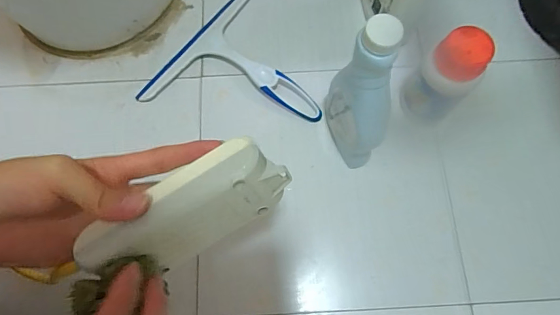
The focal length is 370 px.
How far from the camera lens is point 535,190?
0.450m

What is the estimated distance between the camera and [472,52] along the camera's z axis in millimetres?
368

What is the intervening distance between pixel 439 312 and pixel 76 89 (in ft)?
1.739

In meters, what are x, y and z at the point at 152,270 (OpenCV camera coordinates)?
(-0.081, 0.072, 0.237)

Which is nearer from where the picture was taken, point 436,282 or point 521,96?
point 436,282

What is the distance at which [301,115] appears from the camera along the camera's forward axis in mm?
480

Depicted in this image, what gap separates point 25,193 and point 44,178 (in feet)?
0.048

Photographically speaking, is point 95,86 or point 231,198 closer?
point 231,198

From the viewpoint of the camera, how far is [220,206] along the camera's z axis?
0.788 ft

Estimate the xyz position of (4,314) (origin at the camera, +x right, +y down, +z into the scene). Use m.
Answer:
(-0.323, 0.184, 0.437)

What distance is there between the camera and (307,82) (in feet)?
1.710

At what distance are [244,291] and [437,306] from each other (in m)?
0.214

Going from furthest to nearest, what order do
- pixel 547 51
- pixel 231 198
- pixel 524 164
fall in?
pixel 547 51 > pixel 524 164 > pixel 231 198

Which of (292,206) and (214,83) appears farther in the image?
(214,83)

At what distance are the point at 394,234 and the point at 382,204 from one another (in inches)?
1.44

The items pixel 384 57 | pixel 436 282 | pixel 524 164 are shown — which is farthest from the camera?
pixel 524 164

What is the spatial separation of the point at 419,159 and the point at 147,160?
1.073 feet

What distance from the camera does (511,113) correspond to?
488 millimetres

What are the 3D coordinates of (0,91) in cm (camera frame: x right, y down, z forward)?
(-38.0, -9.0, 50.6)

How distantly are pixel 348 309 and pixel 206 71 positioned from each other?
349mm

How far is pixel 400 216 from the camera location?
43.4 cm

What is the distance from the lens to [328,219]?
0.438 metres

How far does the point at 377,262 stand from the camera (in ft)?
1.397
